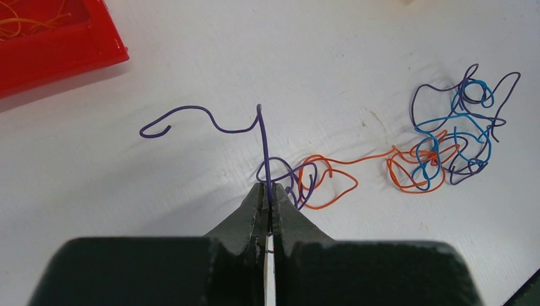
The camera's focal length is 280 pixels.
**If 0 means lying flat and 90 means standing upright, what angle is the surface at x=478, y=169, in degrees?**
0

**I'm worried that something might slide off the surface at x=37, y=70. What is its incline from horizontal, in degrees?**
56

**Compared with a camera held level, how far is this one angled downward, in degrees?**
74

